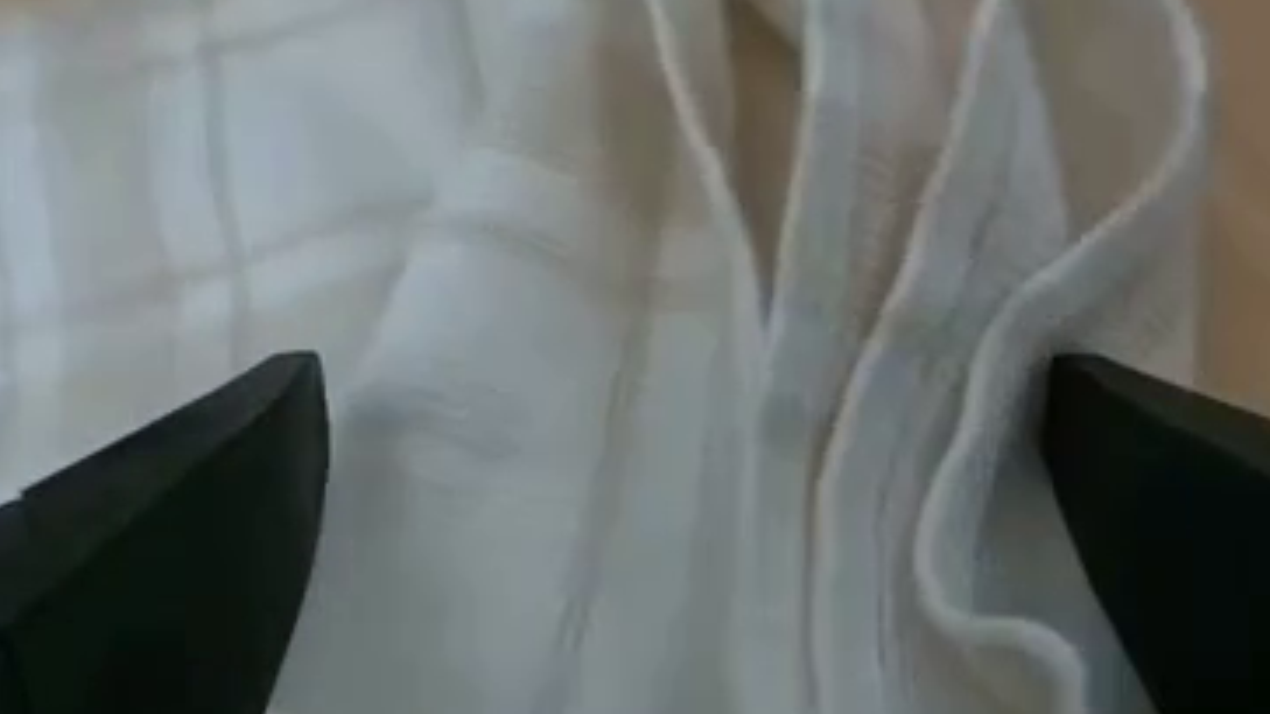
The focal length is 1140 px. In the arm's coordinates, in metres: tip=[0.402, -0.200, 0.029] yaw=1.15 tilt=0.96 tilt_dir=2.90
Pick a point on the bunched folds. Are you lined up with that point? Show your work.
Bunched folds: at (862, 288)
Where the gripper would land, going straight down: (720, 492)
Error right in the image: about 0.017 m
Error up in the image: about 0.018 m
Image right, in the arm's axes = (cos(yaw), sin(yaw)) = (cos(1.15), sin(1.15)) = (0.408, 0.913)
Image up, in the arm's axes = (-sin(yaw), cos(yaw)) = (-0.913, 0.408)
Move = error right * image right + error up * image up = 0.017 * (0.408, 0.913) + 0.018 * (-0.913, 0.408) = (-0.009, 0.023) m
Goal = tip + move = (0.402, -0.200) + (-0.009, 0.023) = (0.393, -0.177) m
Length of the move = sqrt((-0.009)^2 + 0.023^2) = 0.025 m
Lined up (within 0.02 m)? 0.025 >= 0.02, so no
